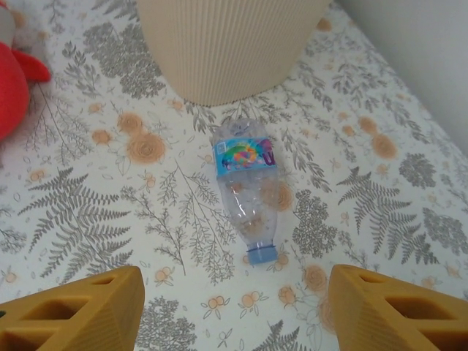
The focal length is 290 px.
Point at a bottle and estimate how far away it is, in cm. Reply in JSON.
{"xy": [243, 151], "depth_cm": 31.9}
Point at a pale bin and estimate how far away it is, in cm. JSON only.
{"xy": [221, 51], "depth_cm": 31.0}
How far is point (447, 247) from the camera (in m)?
0.375
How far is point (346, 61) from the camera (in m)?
0.497
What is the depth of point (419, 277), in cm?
35.0
